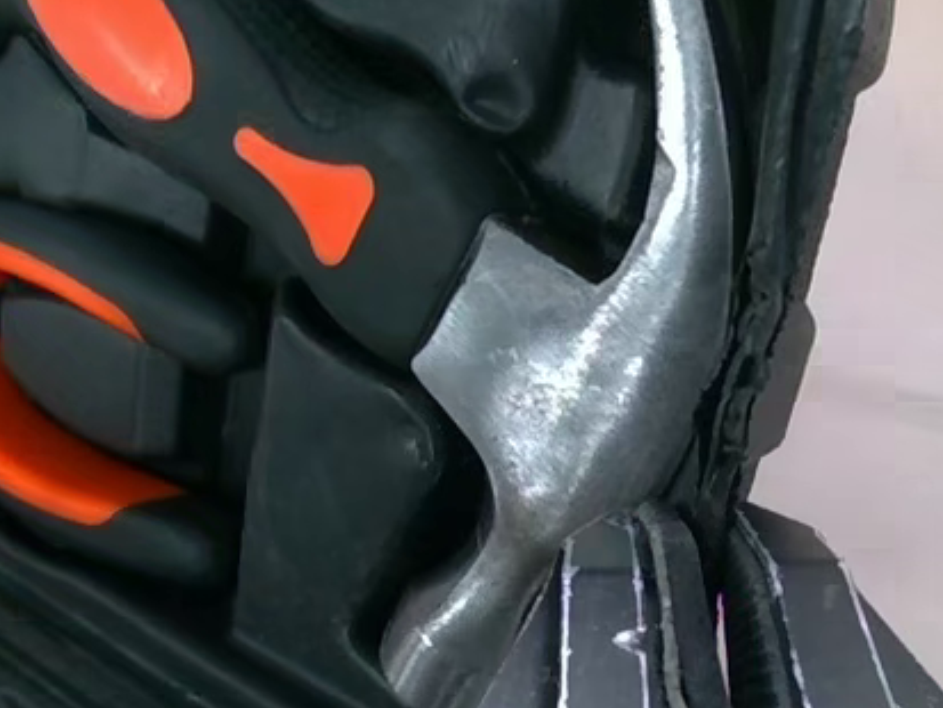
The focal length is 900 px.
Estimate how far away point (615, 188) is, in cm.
9.6
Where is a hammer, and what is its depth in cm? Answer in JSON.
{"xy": [578, 368], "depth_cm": 9.4}
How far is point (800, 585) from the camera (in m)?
0.079
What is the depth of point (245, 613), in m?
0.125
